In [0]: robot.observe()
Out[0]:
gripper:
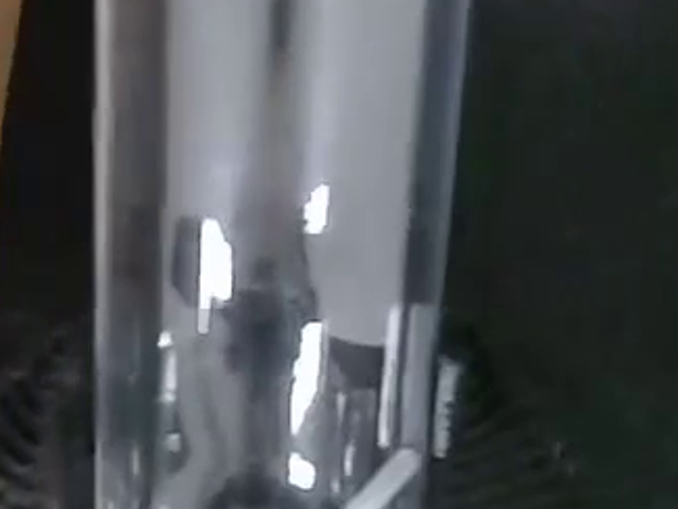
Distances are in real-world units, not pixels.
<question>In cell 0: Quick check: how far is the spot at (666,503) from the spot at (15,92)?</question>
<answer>4.4 inches</answer>
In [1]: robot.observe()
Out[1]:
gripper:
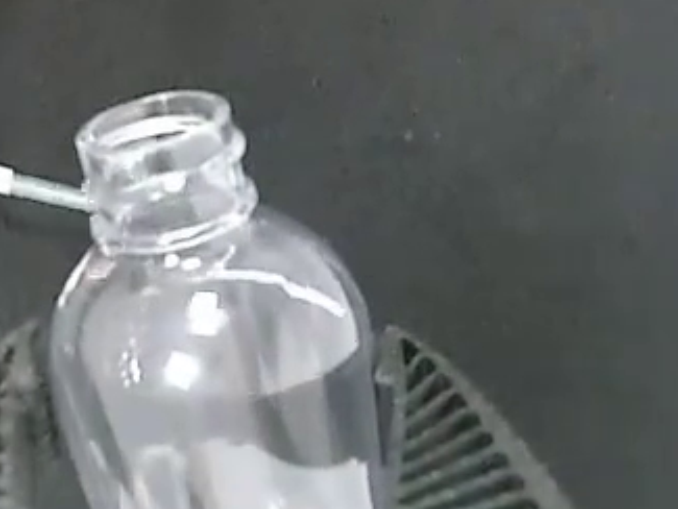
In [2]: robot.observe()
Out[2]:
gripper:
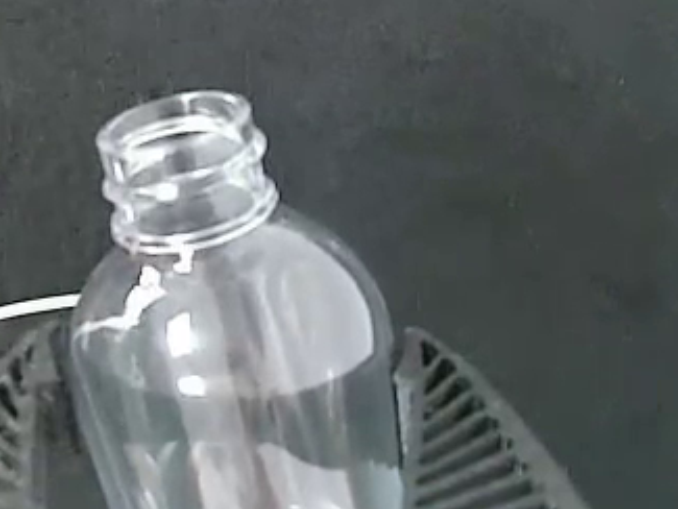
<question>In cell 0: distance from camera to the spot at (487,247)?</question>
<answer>5.4 inches</answer>
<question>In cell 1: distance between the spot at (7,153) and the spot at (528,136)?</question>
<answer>6.2 inches</answer>
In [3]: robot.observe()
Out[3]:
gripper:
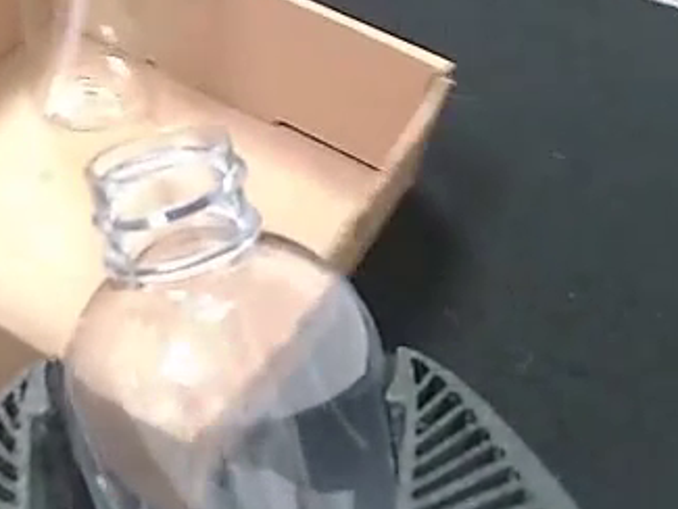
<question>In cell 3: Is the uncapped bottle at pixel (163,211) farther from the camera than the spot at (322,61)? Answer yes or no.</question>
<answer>no</answer>
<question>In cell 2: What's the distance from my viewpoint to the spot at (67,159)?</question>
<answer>10.4 inches</answer>
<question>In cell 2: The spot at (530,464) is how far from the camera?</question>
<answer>4.2 inches</answer>
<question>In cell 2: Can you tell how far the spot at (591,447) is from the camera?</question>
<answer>10.6 inches</answer>
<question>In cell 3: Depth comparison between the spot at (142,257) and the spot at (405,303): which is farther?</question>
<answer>the spot at (405,303)</answer>
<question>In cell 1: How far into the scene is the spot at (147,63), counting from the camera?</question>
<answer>10.1 inches</answer>
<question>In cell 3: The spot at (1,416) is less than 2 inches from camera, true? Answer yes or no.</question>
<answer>no</answer>
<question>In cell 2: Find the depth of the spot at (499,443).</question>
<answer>4.3 inches</answer>
